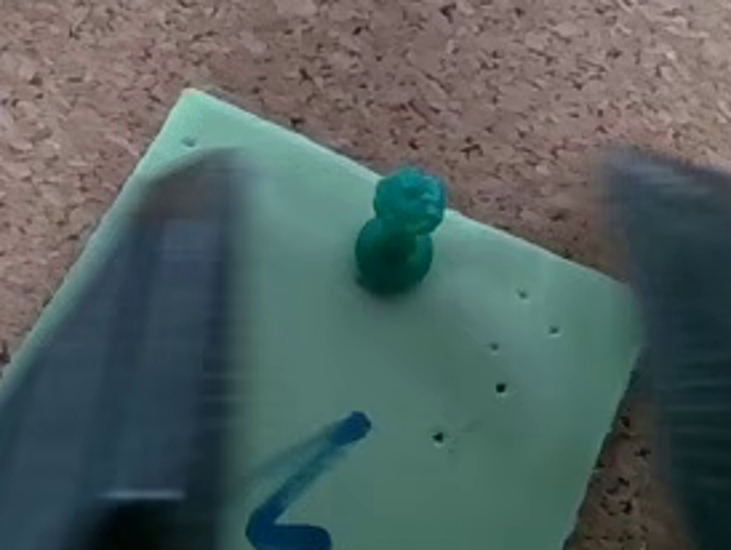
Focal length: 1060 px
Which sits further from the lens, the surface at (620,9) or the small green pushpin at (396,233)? Checking the small green pushpin at (396,233) against the surface at (620,9), the farther from the camera turns out to be the surface at (620,9).
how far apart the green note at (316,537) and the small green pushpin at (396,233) The real-world distance between the green note at (316,537) and the small green pushpin at (396,233) is approximately 2.8 centimetres.
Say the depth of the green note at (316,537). In camera coordinates, the green note at (316,537) has a depth of 9.8 centimetres.
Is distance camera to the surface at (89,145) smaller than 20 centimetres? yes
